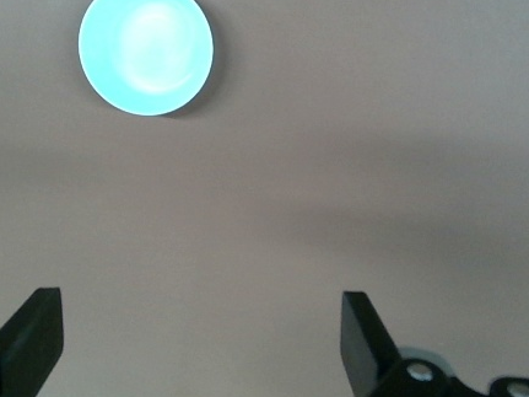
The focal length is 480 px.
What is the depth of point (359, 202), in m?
0.479
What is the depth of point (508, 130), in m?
0.457
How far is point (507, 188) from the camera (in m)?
0.467
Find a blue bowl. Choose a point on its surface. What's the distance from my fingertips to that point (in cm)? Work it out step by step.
Where the fingertips would meet: at (206, 301), depth ~ 16.4 cm
Blue bowl: at (145, 47), depth ~ 45.2 cm
Forward = object depth - fingertip depth = 45.2 - 16.4 = 28.8 cm
Right of the fingertips ~ -7.7 cm
Down from the fingertips ~ -13.7 cm
Total distance = sqrt(forward**2 + right**2 + down**2) = sqrt(28.8**2 + (-7.7)**2 + (-13.7)**2) = 32.8 cm
